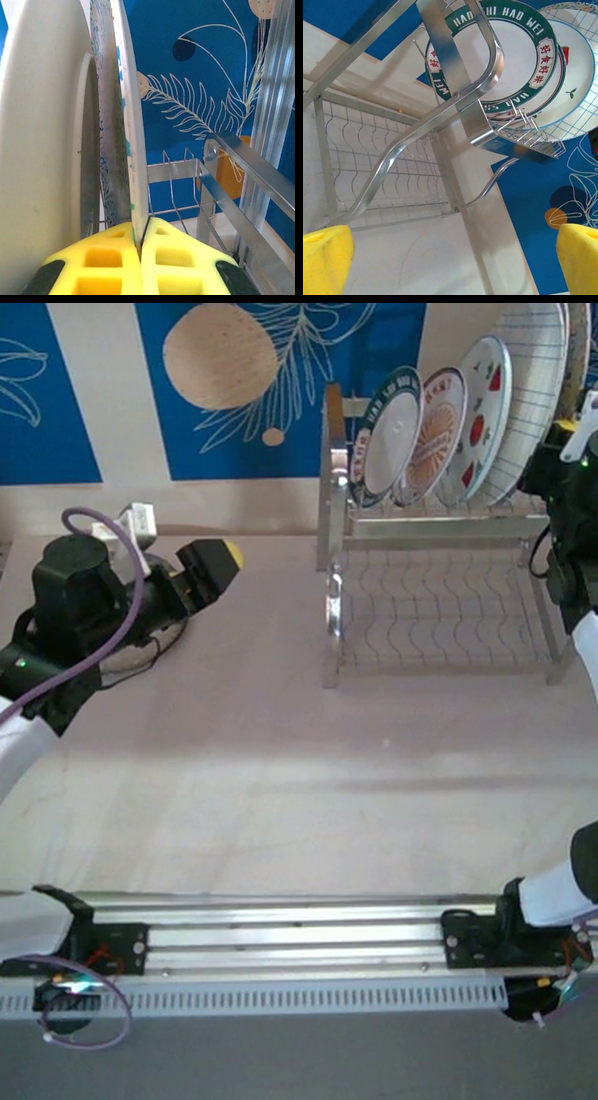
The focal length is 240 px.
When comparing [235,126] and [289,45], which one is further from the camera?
[235,126]

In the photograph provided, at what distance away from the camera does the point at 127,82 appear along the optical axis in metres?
0.07

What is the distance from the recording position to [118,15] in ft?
0.25

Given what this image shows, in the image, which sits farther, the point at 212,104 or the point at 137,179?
the point at 212,104

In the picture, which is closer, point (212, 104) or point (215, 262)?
point (215, 262)

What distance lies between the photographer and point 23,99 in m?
0.06

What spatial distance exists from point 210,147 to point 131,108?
0.847ft

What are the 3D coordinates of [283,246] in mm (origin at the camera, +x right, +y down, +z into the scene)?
(266, 193, 481)

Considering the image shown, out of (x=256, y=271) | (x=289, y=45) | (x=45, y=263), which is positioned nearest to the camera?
(x=45, y=263)

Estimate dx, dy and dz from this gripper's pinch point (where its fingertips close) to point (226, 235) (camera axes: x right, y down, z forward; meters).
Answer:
(0.194, 0.181, 0.499)

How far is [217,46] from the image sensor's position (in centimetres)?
37.3

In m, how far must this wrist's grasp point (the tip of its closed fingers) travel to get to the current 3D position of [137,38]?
0.32

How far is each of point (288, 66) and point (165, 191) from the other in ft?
0.99

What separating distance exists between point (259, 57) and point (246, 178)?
239 mm

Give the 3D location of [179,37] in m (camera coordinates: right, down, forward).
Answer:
(0.047, -0.162, 0.356)

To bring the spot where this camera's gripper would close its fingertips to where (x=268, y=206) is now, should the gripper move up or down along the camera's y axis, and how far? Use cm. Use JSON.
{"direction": "down", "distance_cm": 9.0}

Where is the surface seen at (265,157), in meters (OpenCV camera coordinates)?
(0.221, 0.018, 0.463)

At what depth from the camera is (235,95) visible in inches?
16.51

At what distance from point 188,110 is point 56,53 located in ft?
1.16

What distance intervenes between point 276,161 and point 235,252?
0.29m

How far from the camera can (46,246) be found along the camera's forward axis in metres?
0.07

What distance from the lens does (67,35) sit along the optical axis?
0.279ft

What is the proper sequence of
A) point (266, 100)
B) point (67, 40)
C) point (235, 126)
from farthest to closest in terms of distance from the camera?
point (235, 126) > point (266, 100) > point (67, 40)

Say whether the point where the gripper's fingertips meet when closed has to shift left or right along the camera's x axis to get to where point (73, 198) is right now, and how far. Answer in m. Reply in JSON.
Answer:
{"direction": "left", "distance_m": 0.023}

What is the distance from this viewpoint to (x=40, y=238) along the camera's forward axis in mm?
65

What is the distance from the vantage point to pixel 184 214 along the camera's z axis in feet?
1.74
